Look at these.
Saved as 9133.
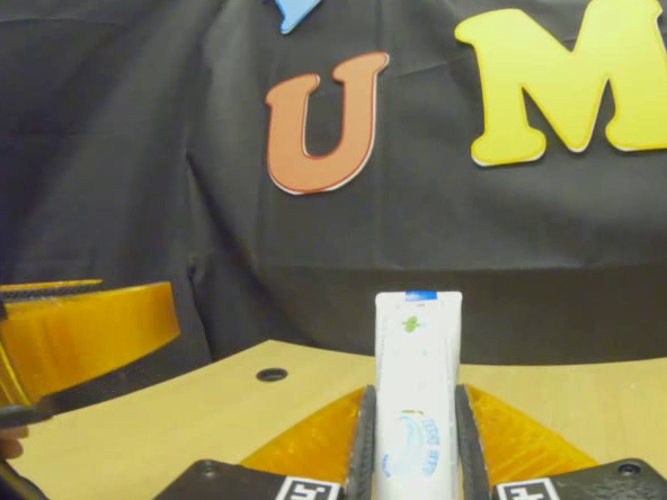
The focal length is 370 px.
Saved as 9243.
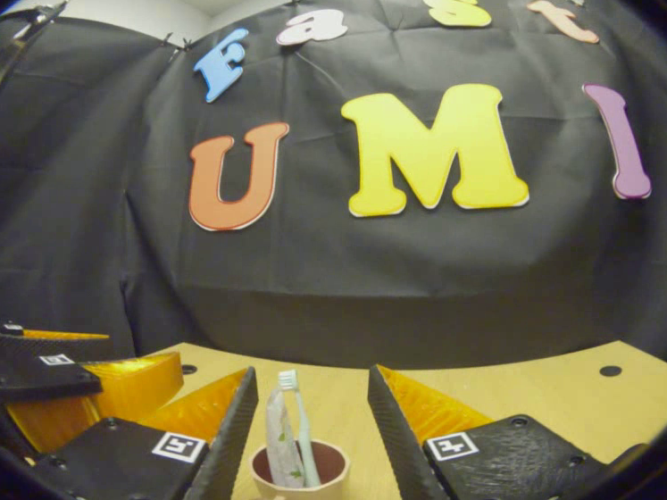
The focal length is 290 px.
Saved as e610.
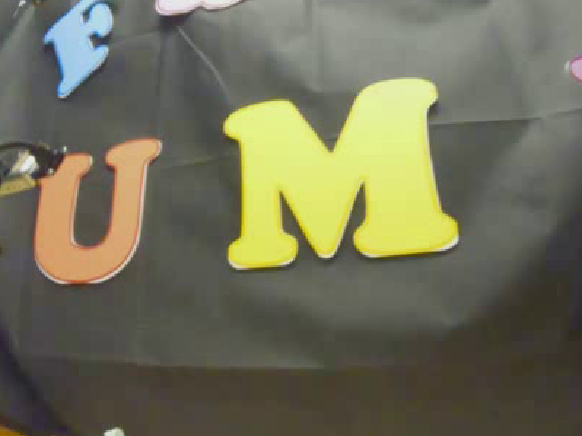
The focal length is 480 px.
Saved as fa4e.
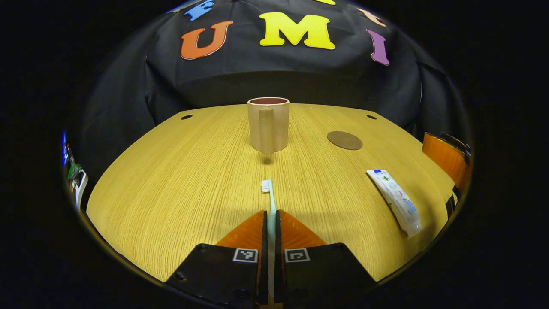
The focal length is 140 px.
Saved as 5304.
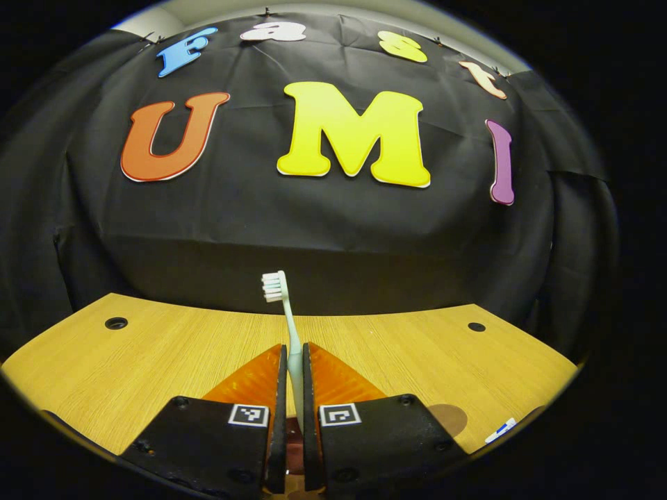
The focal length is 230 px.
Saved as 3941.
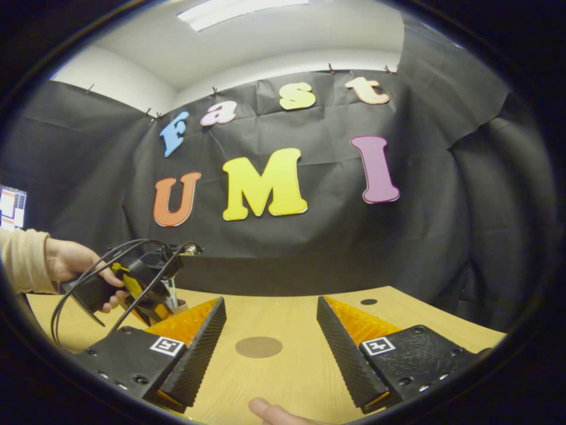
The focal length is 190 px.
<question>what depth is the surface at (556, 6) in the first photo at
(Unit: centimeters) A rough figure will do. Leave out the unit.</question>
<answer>39</answer>
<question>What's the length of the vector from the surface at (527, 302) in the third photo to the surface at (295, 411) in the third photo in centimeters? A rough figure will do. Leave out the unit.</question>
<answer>39</answer>
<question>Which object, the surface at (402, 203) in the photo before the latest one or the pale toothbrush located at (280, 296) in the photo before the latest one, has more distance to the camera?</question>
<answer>surface at (402, 203) in the photo before the latest one</answer>
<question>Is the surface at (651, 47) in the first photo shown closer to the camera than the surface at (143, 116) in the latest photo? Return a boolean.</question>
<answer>true</answer>
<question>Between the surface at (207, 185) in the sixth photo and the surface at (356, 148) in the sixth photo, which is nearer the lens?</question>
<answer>surface at (356, 148) in the sixth photo</answer>
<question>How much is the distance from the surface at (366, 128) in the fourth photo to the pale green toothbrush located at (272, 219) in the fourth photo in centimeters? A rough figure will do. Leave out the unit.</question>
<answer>41</answer>
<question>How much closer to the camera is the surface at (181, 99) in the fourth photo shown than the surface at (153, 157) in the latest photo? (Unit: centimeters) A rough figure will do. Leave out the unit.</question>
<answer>55</answer>
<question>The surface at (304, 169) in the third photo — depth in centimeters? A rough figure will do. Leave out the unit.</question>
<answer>77</answer>
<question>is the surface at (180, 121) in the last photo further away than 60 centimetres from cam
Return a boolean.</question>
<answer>true</answer>
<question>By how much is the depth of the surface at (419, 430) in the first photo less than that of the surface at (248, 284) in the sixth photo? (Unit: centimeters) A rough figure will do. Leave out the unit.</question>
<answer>59</answer>
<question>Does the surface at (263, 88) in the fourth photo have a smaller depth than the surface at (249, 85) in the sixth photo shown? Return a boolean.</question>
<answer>true</answer>
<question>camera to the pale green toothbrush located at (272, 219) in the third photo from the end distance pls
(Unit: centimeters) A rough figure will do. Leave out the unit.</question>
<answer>13</answer>
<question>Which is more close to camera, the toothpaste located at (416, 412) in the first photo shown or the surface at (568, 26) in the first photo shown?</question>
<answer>toothpaste located at (416, 412) in the first photo shown</answer>
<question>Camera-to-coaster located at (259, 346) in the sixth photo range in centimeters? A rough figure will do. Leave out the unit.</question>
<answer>31</answer>
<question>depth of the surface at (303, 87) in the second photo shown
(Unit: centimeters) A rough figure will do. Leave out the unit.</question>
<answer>69</answer>
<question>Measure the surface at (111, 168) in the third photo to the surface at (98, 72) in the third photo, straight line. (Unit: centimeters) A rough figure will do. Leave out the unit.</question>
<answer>34</answer>
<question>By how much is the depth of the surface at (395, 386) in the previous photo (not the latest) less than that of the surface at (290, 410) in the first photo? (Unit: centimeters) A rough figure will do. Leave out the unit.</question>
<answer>22</answer>
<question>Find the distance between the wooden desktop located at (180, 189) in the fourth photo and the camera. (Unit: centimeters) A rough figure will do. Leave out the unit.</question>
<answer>17</answer>
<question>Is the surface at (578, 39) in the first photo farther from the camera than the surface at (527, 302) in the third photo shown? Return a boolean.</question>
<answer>false</answer>
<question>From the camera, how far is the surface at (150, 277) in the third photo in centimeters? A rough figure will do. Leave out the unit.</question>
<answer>81</answer>
